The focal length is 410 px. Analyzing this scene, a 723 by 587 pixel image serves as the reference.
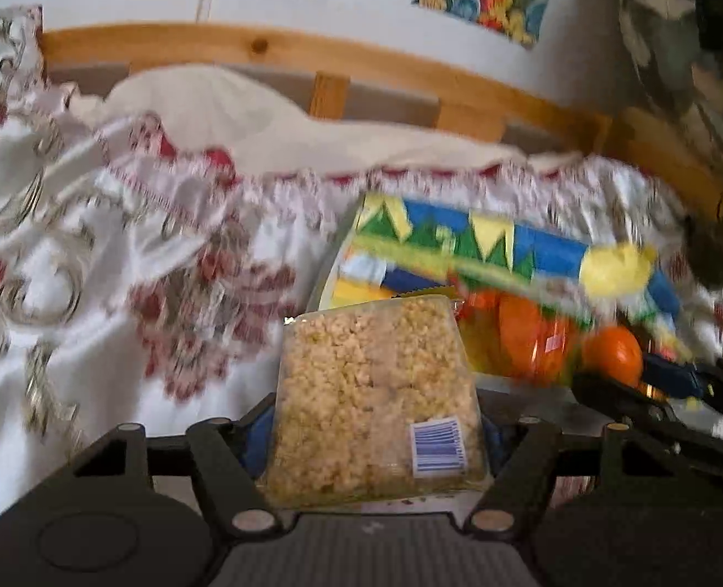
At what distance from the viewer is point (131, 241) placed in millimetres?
323

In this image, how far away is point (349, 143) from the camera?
48.5 centimetres

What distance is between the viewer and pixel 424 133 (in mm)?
525

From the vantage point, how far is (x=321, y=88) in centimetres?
51.1

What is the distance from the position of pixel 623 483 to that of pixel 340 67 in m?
0.567

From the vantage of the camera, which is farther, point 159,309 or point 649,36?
point 649,36

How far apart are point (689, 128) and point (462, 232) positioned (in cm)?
45.1

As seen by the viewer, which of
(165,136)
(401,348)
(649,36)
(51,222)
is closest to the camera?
(401,348)

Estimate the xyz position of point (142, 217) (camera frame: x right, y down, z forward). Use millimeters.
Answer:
(-207, -72, 340)

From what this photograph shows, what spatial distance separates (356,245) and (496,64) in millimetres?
459

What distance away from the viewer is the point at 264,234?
1.229 feet

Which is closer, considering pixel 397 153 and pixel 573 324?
pixel 573 324

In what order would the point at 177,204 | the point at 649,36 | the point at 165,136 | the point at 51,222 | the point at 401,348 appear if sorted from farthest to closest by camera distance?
the point at 649,36, the point at 165,136, the point at 177,204, the point at 51,222, the point at 401,348

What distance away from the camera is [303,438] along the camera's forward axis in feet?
0.395

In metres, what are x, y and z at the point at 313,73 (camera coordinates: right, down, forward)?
(-0.067, -0.301, 0.497)

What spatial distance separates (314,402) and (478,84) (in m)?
0.586

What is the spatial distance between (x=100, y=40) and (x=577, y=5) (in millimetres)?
785

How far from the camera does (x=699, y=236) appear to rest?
35.4 cm

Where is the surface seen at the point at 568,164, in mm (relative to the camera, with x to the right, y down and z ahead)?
(332, -211, 575)

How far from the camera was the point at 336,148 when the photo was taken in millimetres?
480

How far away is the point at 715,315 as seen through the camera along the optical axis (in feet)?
1.094

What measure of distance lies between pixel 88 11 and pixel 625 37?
895 millimetres

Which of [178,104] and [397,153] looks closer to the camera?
[178,104]
